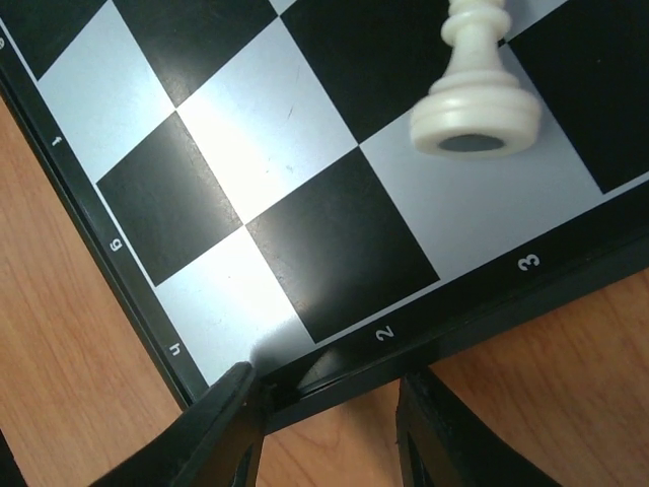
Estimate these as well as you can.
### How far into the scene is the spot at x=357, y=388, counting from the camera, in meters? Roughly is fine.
0.09

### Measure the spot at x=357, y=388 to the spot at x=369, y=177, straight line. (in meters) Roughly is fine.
0.05

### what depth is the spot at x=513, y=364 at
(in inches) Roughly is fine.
4

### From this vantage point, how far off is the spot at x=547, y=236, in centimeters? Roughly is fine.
7

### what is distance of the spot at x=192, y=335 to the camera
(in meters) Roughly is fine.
0.10

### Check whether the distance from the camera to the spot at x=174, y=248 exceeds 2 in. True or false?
True.

